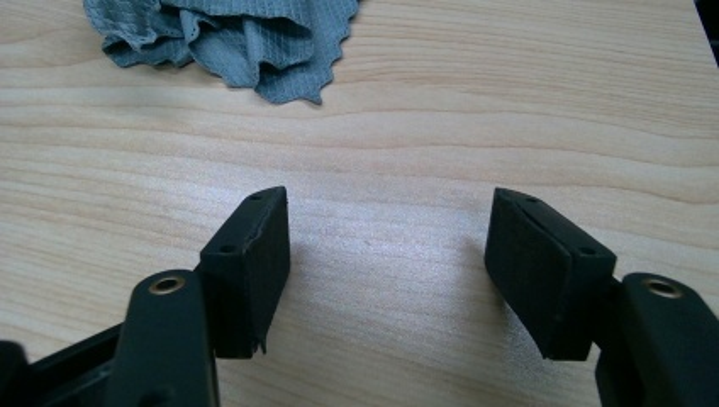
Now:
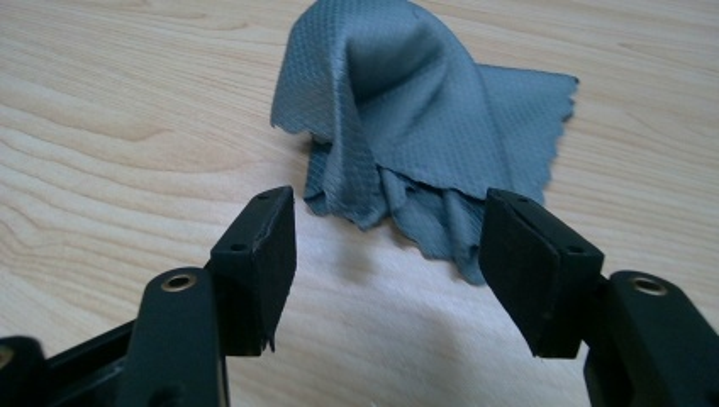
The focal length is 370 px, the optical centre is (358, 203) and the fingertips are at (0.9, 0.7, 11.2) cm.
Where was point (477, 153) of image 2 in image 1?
out of view
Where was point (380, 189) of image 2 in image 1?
[177, 29]
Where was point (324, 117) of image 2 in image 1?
out of view
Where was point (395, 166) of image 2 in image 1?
[192, 5]
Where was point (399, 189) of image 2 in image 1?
[192, 23]
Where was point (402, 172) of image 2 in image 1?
[198, 8]
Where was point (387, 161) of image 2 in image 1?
[184, 3]
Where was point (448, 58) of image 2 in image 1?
out of view
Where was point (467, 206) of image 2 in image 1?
[261, 30]
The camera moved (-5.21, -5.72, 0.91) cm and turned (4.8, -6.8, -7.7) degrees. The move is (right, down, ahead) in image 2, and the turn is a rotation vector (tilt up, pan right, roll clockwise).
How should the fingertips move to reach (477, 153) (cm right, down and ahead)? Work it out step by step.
In image 1: out of view, so can't triangulate
Depth ≈ 14.8 cm
Right of the camera = (x − centre x) × depth ÷ focal length = (477 − 358) × 14.8 ÷ 370 = 4.8 cm
Down from the camera = (y − centre y) × depth ÷ focal length = (153 − 203) × 14.8 ÷ 370 = -2.0 cm
Offset = (right, down, depth) − fingertips = (4.8, -2.0, 14.8) − (0.9, 0.7, 11.2) = (3.9, -2.7, 3.6) cm
Between the fingers? no
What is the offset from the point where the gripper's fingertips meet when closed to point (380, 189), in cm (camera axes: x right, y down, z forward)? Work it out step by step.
In image 1: (177, 29)
Lens distortion: small
With the camera's turn undone = (177, 29) rotated by (-4.8, 6.8, 7.7) degrees = (254, 54)
Parallax in y = 54 − 189 = -135 px
Pixels from centre = 54 − 203 = -149 px
Depth = (focal length × move down − pixels from centre × move ahead) ÷ parallax = (370 × (-5.72) − (-149) × 0.91) ÷ (-135) = (-2116.4 − (-135.59)) ÷ (-135) = -1980.81 ÷ (-135) = 14.7 cm
Right of the camera = (x − centre x) × depth ÷ focal length = (380 − 358) × 14.7 ÷ 370 = 0.9 cm
Down from the camera = (y − centre y) × depth ÷ focal length = (189 − 203) × 14.7 ÷ 370 = -0.6 cm
Offset = (right, down, depth) − fingertips = (0.9, -0.6, 14.7) − (0.9, 0.7, 11.2) = (0.0, -1.3, 3.5) cm
Between the fingers? no
